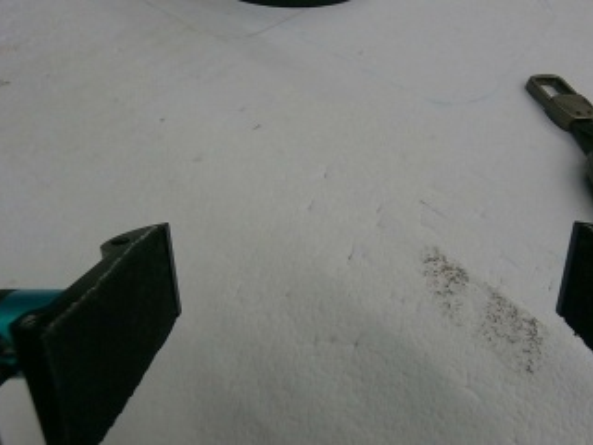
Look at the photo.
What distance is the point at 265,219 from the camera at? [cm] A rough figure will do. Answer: approx. 16 cm
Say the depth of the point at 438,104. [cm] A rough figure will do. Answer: approx. 21 cm
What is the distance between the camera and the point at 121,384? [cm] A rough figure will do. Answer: approx. 7 cm
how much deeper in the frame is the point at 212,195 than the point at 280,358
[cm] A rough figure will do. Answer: approx. 4 cm
